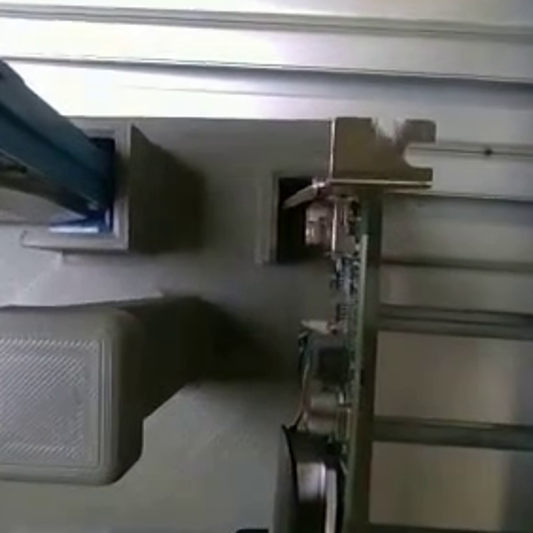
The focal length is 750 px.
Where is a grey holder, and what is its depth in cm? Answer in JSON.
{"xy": [63, 386], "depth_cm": 12.1}
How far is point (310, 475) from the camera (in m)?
0.189
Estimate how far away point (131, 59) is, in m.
0.262
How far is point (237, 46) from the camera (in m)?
0.260
